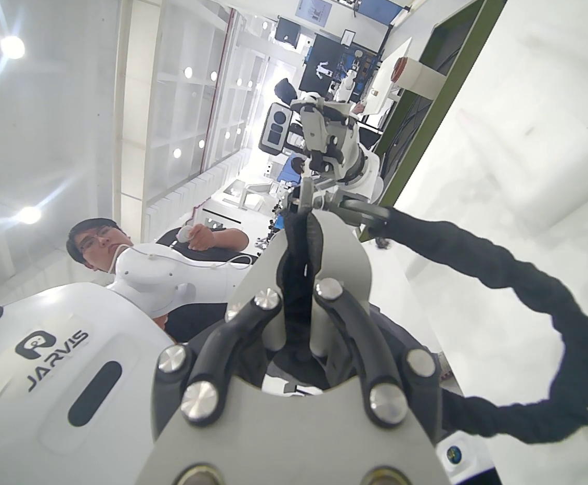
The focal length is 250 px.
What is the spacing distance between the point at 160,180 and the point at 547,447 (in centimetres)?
613.5

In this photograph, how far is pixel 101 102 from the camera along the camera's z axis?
334.1 cm

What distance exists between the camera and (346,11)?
14.313ft

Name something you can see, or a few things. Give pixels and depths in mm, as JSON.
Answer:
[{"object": "black lock", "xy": [300, 262], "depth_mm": 121}]

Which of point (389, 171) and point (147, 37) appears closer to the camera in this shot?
point (389, 171)

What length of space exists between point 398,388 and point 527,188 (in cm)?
29.9

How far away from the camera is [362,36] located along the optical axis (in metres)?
4.538

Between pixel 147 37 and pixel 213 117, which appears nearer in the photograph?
pixel 147 37

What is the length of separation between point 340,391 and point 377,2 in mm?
6154

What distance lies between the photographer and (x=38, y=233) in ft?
10.559

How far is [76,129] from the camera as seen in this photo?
124.72 inches

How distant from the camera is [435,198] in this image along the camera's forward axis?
0.462 metres

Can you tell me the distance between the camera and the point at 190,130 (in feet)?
18.187

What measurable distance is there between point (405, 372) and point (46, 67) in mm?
4246

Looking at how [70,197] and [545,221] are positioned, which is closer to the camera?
[545,221]

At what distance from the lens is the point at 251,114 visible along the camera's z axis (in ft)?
20.445

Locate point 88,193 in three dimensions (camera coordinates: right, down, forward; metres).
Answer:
(-3.225, -0.758, 3.783)

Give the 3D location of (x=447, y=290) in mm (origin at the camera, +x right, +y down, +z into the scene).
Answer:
(229, 72, 367)
